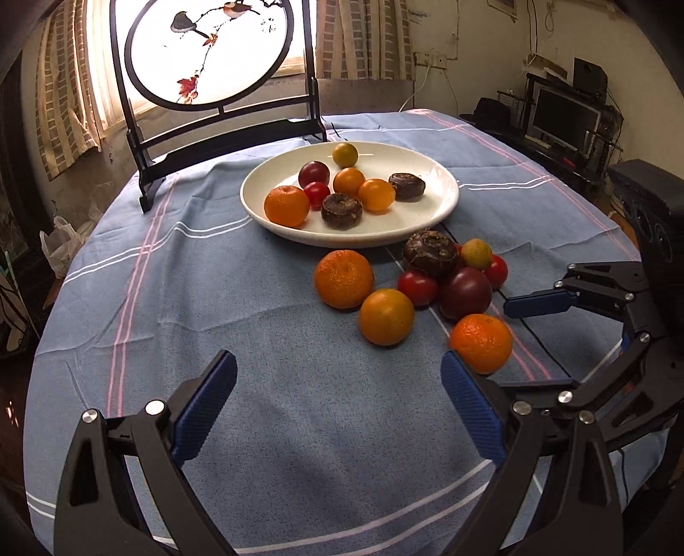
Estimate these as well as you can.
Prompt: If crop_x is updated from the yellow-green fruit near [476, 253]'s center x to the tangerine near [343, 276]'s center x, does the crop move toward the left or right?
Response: left

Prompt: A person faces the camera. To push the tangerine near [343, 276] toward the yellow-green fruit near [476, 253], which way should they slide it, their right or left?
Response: left

